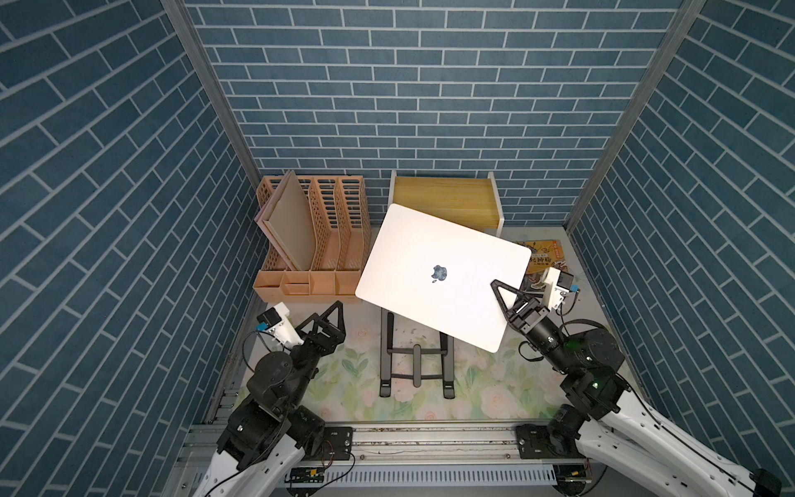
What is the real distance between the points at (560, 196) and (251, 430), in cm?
116.9
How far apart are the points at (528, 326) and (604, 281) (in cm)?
70.7
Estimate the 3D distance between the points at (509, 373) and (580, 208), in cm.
71.5
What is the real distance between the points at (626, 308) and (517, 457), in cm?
56.7
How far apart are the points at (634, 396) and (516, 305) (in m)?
0.23
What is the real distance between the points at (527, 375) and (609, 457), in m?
0.28
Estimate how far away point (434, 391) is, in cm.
84.3
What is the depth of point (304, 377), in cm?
55.6
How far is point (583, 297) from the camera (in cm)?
103.5
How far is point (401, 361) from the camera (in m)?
0.89
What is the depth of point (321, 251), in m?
1.10
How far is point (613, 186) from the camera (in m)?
1.02
